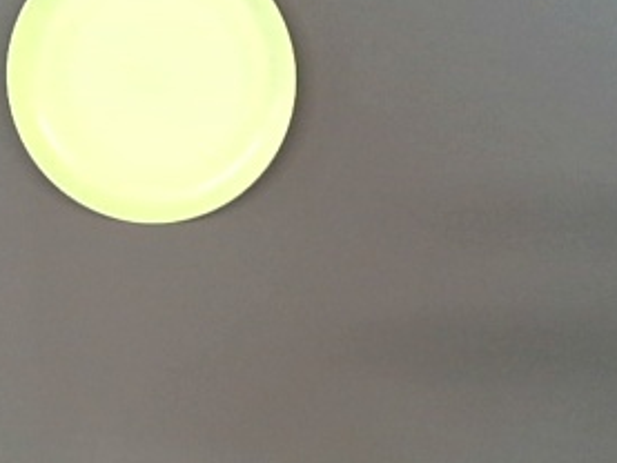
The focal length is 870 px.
**Question:** Quick one: depth of pixel (x=152, y=192)?
**Answer:** around 575 mm

**Question:** what depth is pixel (x=542, y=1) at
**Answer:** around 574 mm

**Question:** how about pixel (x=359, y=294), is it farther than 300 mm from the camera
(Y/N)
**Answer:** Y

**Question:** How far is pixel (x=377, y=154) from me, looking through this camera?
**Answer:** around 591 mm

